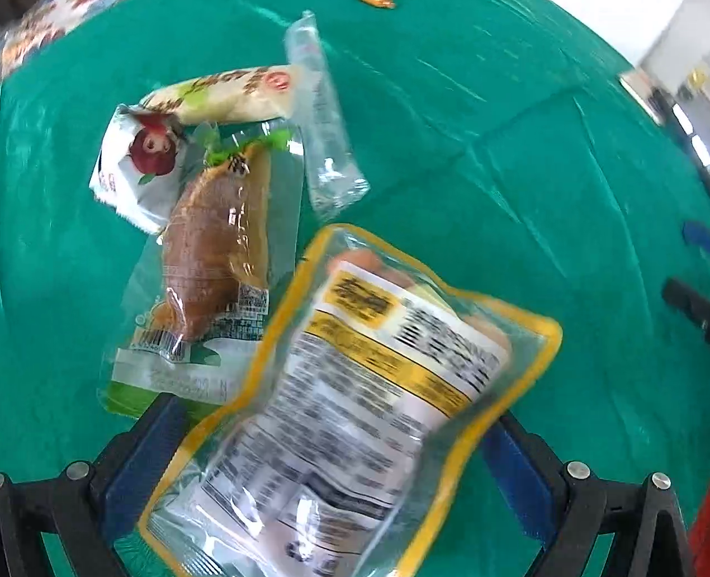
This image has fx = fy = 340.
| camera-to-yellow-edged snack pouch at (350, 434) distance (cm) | 9.4 |
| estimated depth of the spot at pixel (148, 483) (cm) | 7.1 |
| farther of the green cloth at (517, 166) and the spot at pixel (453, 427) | green cloth at (517, 166) |
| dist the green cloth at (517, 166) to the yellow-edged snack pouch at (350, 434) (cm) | 16.2 |
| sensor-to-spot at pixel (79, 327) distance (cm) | 11.3 |
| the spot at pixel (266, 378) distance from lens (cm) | 9.8 |
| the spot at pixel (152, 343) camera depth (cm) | 10.8 |
